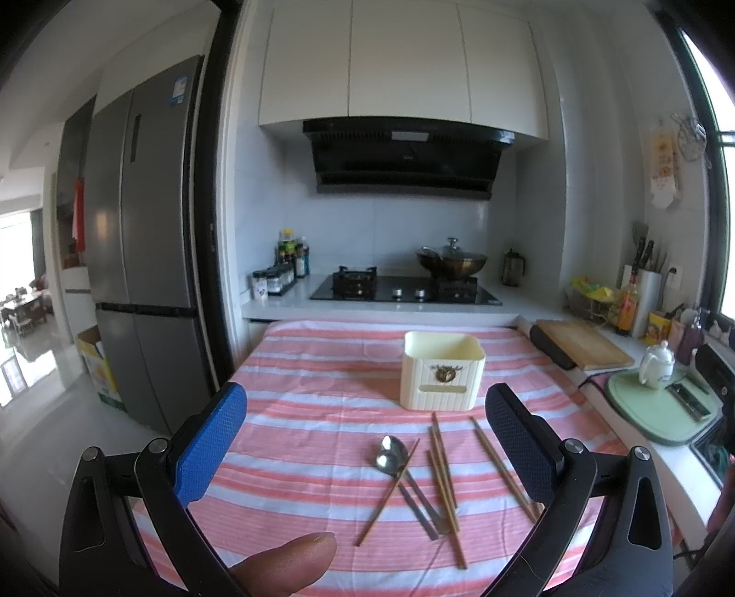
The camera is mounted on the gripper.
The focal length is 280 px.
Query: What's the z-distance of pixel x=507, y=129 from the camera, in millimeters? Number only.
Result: 913
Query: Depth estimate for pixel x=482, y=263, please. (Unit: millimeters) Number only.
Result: 1128
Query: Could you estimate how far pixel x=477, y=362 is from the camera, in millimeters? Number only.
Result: 497
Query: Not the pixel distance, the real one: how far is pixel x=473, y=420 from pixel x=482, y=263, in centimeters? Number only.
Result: 80
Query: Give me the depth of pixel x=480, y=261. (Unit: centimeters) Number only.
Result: 112
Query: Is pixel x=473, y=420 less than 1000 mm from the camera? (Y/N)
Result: Y
